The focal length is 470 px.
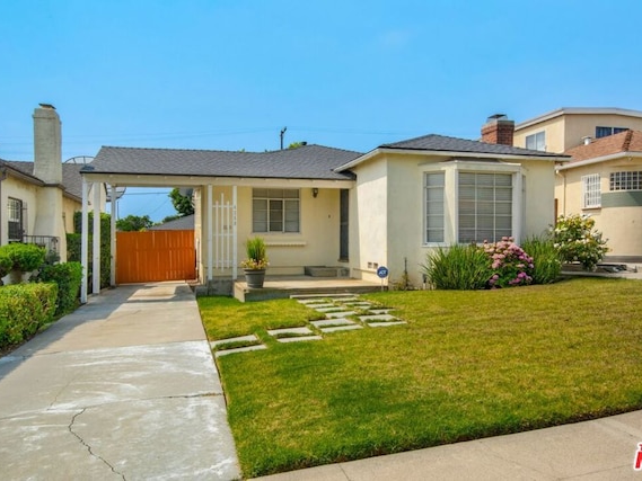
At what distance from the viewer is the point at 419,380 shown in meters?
4.90

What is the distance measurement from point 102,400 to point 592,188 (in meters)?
17.4

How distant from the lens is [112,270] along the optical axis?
15.8 metres

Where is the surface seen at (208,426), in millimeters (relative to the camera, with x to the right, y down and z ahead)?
(-1014, 1674, 4252)

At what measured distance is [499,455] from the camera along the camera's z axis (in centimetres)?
347

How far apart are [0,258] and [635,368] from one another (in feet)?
34.5

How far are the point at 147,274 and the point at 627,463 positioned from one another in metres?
16.8

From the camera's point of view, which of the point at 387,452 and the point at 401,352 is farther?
the point at 401,352

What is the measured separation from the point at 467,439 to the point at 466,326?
144 inches

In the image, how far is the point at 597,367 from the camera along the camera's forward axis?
505 cm

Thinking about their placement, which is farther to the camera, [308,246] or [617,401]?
[308,246]

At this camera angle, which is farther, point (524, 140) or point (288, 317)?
point (524, 140)

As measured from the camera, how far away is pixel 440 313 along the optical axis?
27.6 feet

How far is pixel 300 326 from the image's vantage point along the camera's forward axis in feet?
26.4

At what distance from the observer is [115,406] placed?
15.8ft

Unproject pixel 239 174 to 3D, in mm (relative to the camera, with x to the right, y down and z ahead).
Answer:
(-2306, -1890, 13423)

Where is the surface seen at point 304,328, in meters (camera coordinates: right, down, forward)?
(-0.28, 1.48, 7.93)

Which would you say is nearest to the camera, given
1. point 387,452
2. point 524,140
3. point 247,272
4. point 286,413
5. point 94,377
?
point 387,452

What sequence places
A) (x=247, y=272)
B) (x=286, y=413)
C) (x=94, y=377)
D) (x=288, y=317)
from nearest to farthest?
(x=286, y=413)
(x=94, y=377)
(x=288, y=317)
(x=247, y=272)

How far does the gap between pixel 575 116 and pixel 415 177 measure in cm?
1331

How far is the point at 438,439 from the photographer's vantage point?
369 cm

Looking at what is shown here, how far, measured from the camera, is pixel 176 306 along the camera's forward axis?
37.2ft

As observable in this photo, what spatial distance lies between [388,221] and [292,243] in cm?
387
